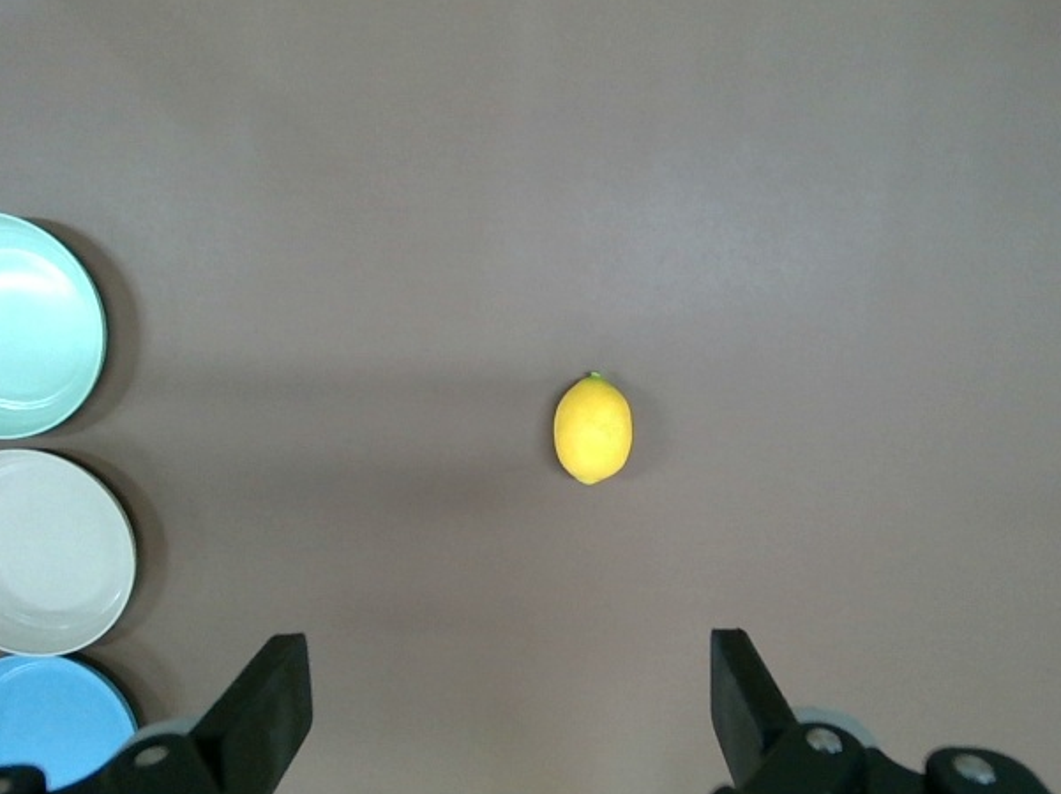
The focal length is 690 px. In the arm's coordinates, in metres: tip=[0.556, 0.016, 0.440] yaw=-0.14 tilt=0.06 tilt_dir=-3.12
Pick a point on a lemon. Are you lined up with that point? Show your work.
Lemon: pixel (594, 411)
Where the gripper would land: (570, 402)
Offset right in the picture ≈ 0.019 m
Offset up in the picture ≈ -0.007 m
Picture right, in the arm's axes = (cos(yaw), sin(yaw)) = (cos(-0.14), sin(-0.14)) = (0.990, -0.140)
Picture up, in the arm's axes = (-sin(yaw), cos(yaw)) = (0.140, 0.990)
Move = offset right * picture right + offset up * picture up = 0.019 * (0.990, -0.140) + (-0.007) * (0.140, 0.990) = (0.018, -0.010) m
Target = tip + move = (0.556, 0.016) + (0.018, -0.010) = (0.574, 0.006) m
Length of the move = sqrt(0.018^2 + (-0.010)^2) = 0.021 m
Lined up (within 0.02 m)? 0.021 >= 0.02, so no
